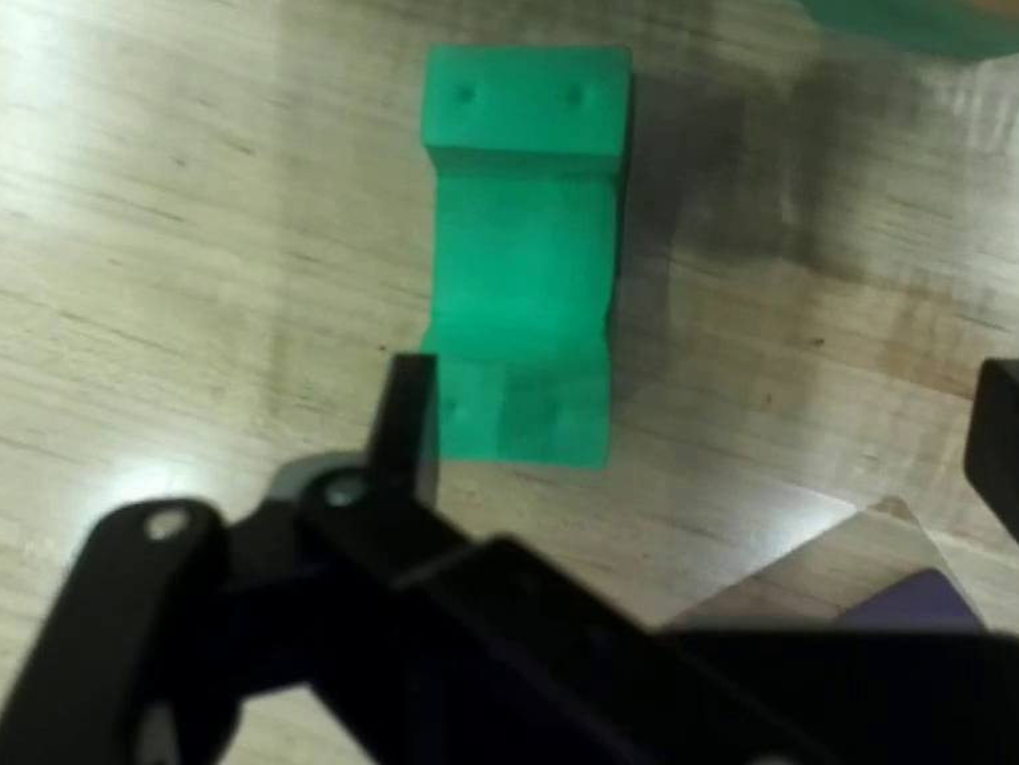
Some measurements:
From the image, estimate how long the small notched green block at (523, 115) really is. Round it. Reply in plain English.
It measures roughly 7 cm.

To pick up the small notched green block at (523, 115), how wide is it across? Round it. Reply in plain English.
The small notched green block at (523, 115): about 4 cm.

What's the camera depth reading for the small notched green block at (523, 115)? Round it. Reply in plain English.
It's roughly 17 cm from the lens.

